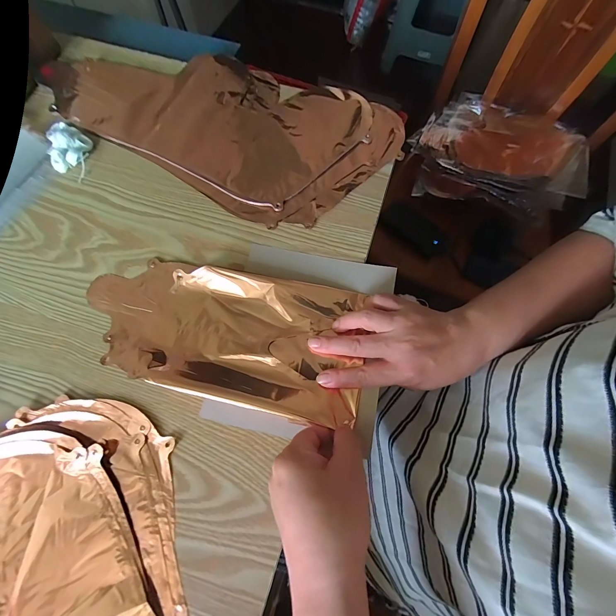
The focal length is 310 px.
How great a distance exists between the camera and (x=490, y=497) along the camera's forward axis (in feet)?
0.680

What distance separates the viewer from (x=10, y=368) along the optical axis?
0.311m

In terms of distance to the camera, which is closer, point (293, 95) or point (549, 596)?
point (549, 596)

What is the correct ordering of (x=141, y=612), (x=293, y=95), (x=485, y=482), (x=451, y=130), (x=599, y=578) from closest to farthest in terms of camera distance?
(x=599, y=578) < (x=485, y=482) < (x=141, y=612) < (x=293, y=95) < (x=451, y=130)

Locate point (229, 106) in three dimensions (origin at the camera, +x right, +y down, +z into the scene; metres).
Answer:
(-0.109, -0.279, 0.423)

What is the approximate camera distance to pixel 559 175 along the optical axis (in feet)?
2.118

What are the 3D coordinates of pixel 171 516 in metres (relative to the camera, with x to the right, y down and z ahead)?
(-0.120, 0.183, 0.268)

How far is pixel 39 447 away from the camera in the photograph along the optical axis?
27.4cm

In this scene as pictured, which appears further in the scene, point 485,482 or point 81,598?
point 81,598

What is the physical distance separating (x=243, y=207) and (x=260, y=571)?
359 millimetres

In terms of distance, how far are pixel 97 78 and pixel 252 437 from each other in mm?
523

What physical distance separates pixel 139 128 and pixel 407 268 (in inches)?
22.04

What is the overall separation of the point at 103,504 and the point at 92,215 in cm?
31.1

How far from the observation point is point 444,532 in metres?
0.220

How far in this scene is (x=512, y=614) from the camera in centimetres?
16.3

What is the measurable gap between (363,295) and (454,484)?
0.183m

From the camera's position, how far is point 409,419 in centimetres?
32.8

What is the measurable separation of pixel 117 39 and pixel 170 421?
58.8 centimetres

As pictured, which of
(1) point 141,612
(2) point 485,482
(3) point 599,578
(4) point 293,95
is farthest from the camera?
(4) point 293,95

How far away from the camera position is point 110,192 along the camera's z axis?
378 millimetres

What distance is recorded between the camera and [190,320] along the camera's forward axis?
322 mm

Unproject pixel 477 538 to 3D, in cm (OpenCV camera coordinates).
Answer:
(11.2, 15.2, 20.2)
